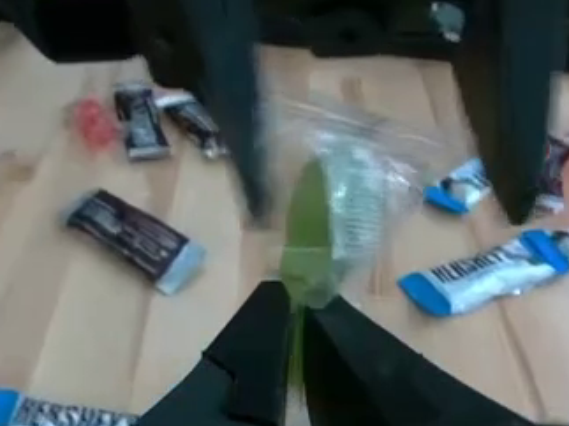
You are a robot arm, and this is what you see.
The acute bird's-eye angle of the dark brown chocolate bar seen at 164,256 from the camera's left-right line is 31 degrees.
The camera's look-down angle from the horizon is 41 degrees.
